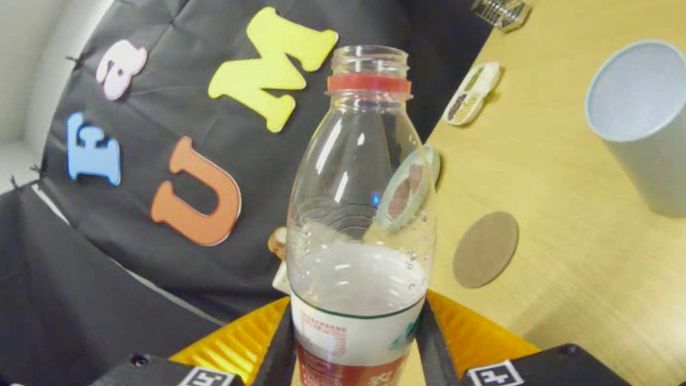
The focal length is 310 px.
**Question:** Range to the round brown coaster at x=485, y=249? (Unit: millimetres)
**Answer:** 343 millimetres

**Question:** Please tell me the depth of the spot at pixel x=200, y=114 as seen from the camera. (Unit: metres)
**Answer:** 0.825 metres

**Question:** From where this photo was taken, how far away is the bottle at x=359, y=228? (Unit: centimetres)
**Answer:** 10.2 centimetres

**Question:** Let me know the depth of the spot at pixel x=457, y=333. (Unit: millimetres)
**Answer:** 102 millimetres

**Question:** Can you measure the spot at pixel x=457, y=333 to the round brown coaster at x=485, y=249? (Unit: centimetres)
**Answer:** 27.4 centimetres

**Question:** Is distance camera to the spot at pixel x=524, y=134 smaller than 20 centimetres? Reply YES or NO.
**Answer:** NO

